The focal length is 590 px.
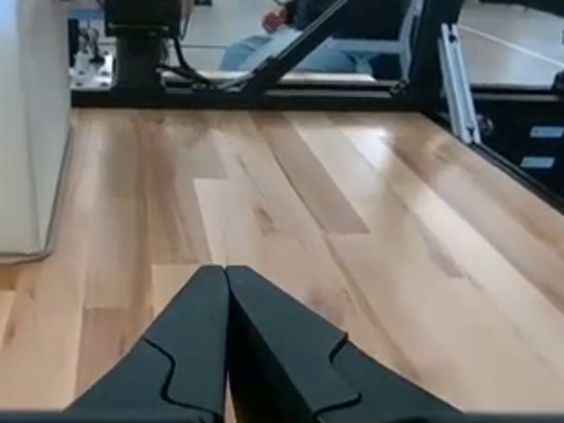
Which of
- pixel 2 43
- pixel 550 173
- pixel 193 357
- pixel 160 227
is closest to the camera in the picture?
pixel 193 357

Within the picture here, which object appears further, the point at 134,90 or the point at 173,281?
the point at 134,90

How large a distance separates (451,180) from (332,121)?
0.571ft

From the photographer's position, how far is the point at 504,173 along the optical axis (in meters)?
0.630

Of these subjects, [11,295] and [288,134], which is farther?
[288,134]

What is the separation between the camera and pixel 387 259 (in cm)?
45.4

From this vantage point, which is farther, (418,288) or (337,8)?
(337,8)

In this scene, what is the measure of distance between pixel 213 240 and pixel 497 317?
19.5 centimetres

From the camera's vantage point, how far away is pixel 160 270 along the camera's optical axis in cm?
40.1

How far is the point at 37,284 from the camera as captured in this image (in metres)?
0.366

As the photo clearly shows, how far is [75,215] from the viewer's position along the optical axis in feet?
1.487

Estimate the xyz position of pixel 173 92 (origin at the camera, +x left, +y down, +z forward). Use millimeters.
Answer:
(133, -145, 706)

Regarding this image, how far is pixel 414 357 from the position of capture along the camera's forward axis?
358mm

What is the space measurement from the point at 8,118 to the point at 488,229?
1.251ft

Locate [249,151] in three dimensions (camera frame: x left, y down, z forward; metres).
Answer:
(0.035, -0.063, 0.616)

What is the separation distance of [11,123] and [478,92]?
661mm

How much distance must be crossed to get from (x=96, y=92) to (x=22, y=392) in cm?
47.2

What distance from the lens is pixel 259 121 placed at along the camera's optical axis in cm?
69.6

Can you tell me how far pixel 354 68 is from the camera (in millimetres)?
809

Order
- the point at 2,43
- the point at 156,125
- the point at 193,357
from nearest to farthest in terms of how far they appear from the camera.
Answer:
the point at 193,357 → the point at 2,43 → the point at 156,125

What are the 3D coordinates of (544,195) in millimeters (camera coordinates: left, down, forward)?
(-236, -16, 592)

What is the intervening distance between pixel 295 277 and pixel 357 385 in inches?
13.77

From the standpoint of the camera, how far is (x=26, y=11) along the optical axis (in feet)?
1.069
